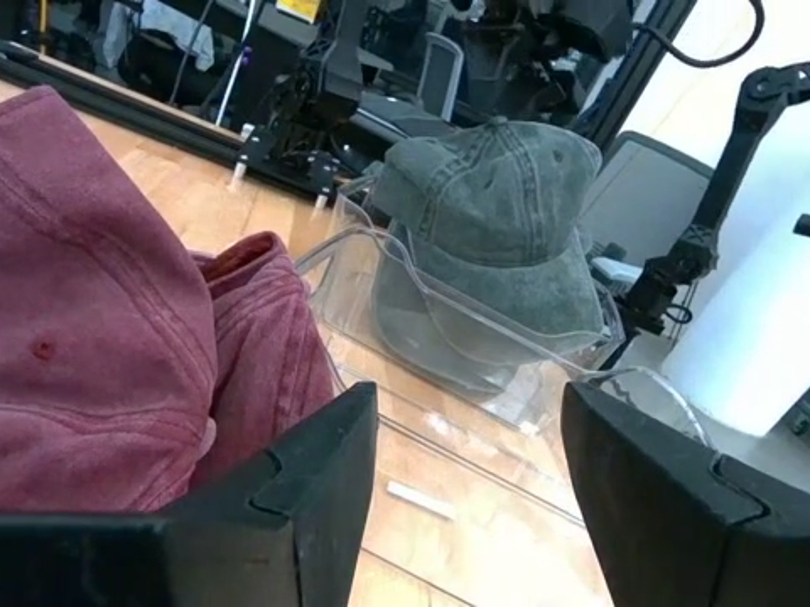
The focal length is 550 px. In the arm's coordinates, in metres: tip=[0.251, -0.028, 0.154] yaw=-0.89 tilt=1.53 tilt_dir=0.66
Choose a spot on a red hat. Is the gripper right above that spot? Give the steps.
Red hat: pixel (32, 321)
Going straight down, the gripper lands: below the image
Gap right in the image ≈ -0.121 m
Gap up in the image ≈ 0.081 m
Image right, in the arm's axes = (cos(yaw), sin(yaw)) = (cos(-0.89), sin(-0.89)) = (0.629, -0.777)
Image up, in the arm's axes = (-sin(yaw), cos(yaw)) = (0.777, 0.629)
Move = gap right × image right + gap up × image up = -0.121 × (0.629, -0.777) + 0.081 × (0.777, 0.629) = (-0.013, 0.145) m
Goal = tip + move = (0.251, -0.028) + (-0.013, 0.145) = (0.238, 0.117) m
Length of the move = √((-0.013)² + 0.145²) = 0.146 m
Lined up (within 0.02 m)? 0.146 ≥ 0.02, so no
